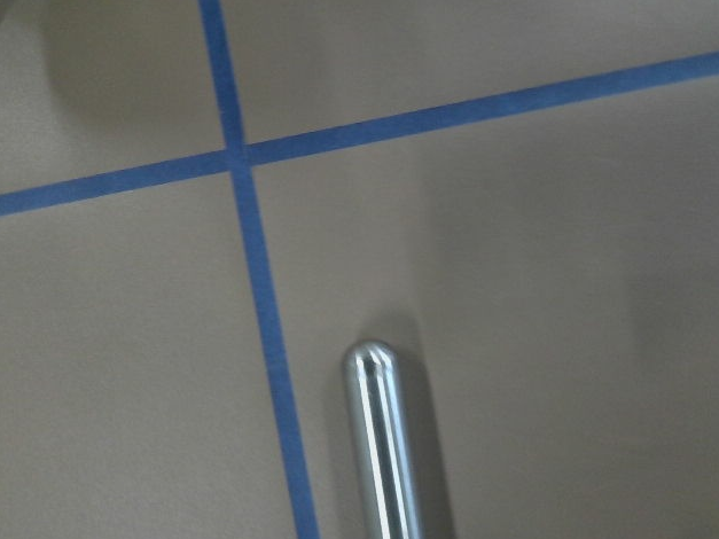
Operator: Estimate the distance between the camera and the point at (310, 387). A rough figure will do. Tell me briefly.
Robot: The depth of the point at (310, 387) is 0.23 meters.
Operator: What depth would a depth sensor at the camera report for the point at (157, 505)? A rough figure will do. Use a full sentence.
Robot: From the viewpoint of this photo, the point at (157, 505) is 0.24 meters away.
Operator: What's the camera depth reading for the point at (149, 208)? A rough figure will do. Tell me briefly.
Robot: The depth of the point at (149, 208) is 0.24 meters.
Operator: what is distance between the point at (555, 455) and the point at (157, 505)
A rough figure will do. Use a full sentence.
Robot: The distance from the point at (555, 455) to the point at (157, 505) is 0.17 meters.
